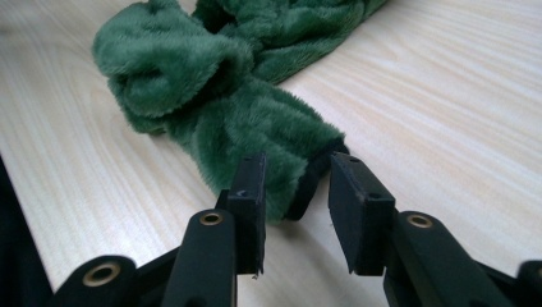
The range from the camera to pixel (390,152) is 153 mm.
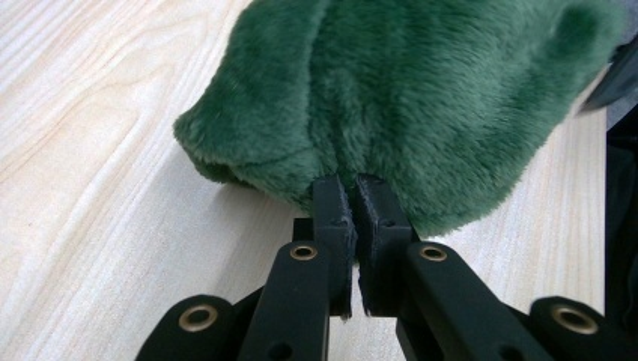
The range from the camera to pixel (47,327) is 119 mm.
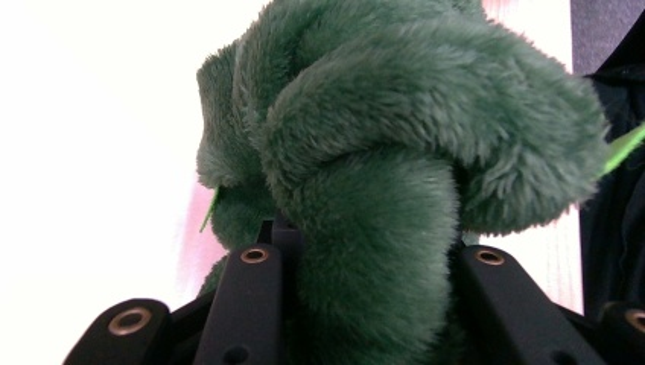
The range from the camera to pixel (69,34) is 234 mm.
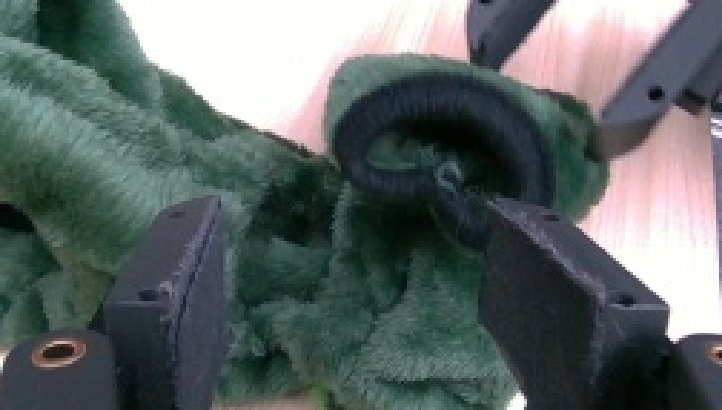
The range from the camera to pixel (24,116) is 136 mm.
